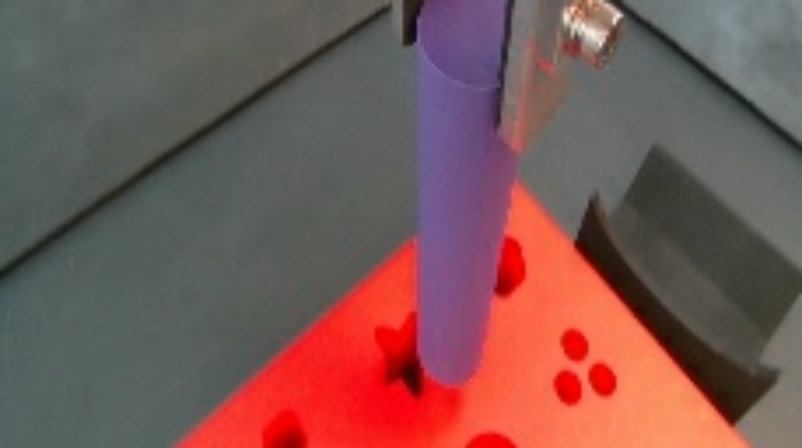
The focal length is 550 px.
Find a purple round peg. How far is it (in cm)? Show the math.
Position in the image: (464, 173)
Endpoints: (418, 181), (513, 181)
Size in pixels = 513 - 418 = 95 px
True size: about 3.2 cm
Distance = focal length * true size / size in pixels = 550 * 3.2 / 95 = 18.5 cm
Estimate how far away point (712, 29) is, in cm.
49.0
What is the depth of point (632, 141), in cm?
45.6
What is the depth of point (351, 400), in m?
0.28
